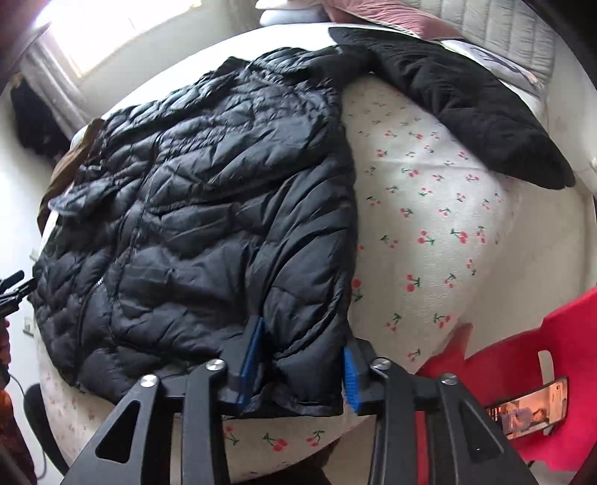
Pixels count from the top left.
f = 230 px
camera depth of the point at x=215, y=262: 0.142 meters
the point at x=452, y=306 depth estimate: 0.152 meters
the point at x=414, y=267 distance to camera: 0.171 meters
